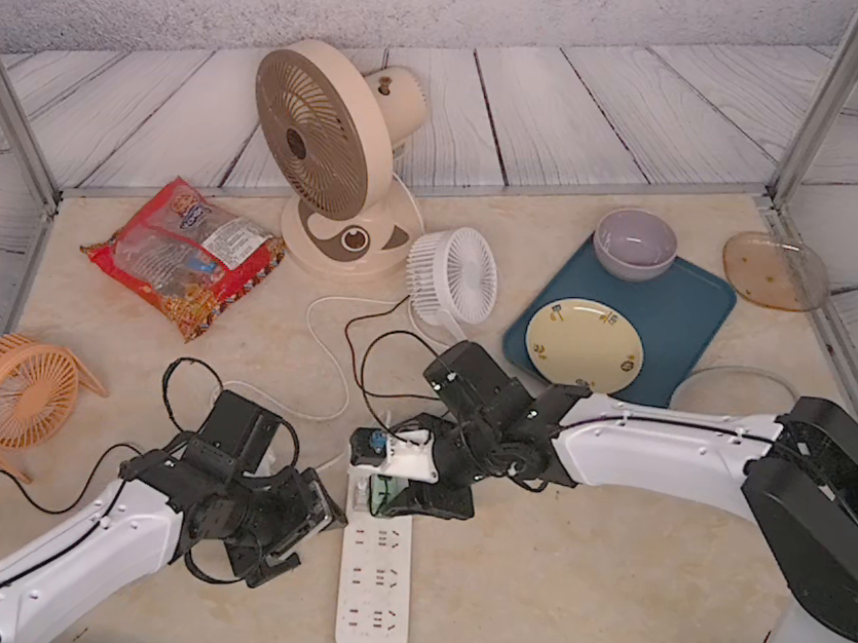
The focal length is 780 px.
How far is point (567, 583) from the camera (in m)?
0.852
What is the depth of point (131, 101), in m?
1.149
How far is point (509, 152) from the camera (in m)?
1.220
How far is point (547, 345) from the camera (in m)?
1.033
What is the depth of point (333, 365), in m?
1.026
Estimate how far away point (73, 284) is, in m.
1.124
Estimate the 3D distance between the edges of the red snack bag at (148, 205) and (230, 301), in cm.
21.8
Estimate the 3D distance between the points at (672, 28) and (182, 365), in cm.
78.9
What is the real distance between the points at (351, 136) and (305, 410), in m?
0.353
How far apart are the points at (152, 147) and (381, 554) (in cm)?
70.2
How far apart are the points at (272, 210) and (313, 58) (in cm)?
33.6
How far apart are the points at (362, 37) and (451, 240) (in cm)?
31.3
